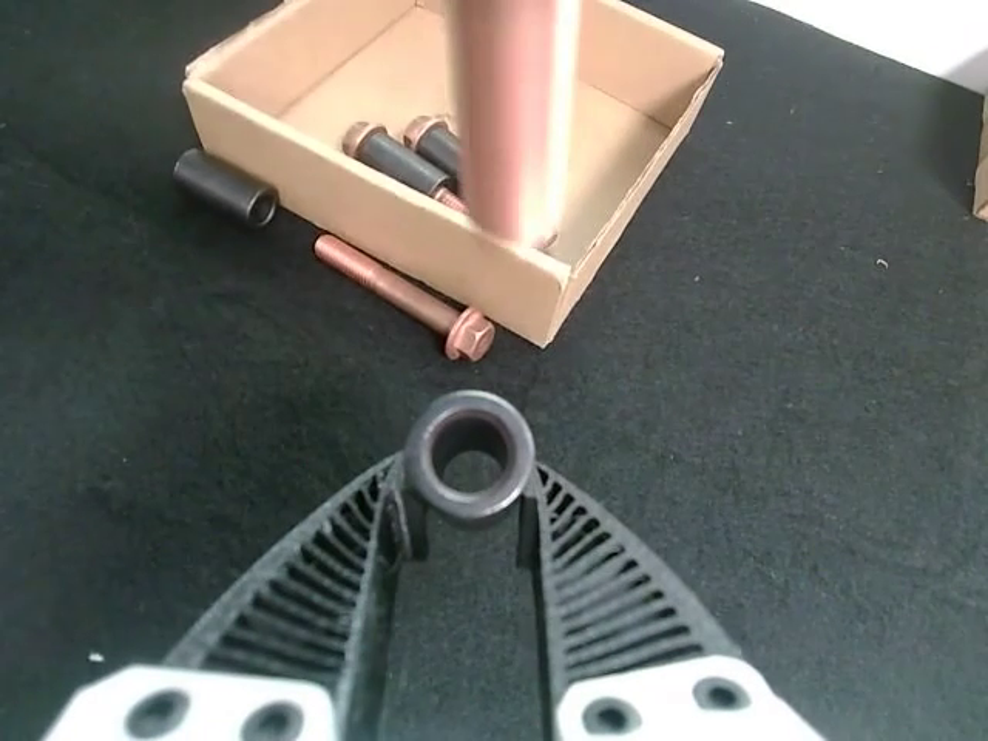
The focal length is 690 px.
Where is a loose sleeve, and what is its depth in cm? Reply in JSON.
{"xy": [224, 186], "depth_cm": 25.5}
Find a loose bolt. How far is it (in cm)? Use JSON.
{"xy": [402, 289], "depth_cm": 24.9}
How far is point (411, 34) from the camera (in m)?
0.33
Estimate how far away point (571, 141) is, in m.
0.31
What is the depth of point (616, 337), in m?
0.26
